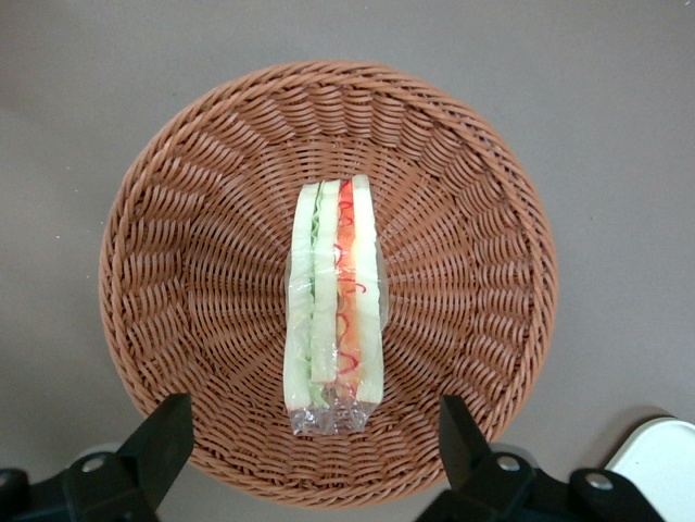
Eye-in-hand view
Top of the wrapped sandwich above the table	13.7 cm
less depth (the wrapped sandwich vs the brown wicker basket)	the wrapped sandwich
